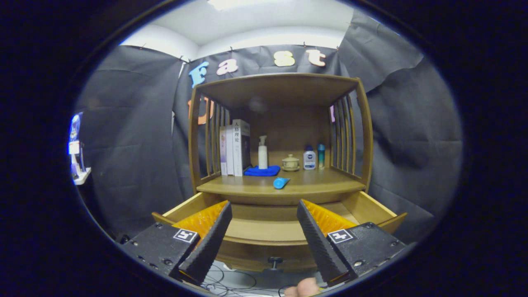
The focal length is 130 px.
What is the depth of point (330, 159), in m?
0.632
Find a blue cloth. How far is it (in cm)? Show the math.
Position in the image: (253, 171)
Edge pixels: (246, 170), (279, 170)
Apparent span = 279 - 246 = 33 px
Physical span ≈ 14.3 cm
Depth = focal length * physical span / apparent span = 130 * 14.3 / 33 = 56.3 cm
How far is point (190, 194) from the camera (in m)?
1.013
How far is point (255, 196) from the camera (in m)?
0.340
